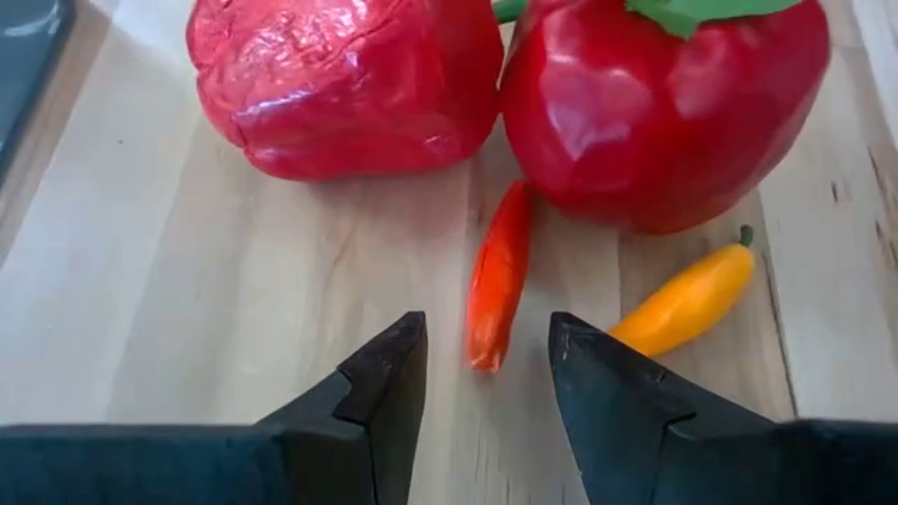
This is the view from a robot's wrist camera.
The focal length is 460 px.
The thin orange-red chilli measures 13 mm across.
Lengthwise, the thin orange-red chilli comes in at around 54 mm.
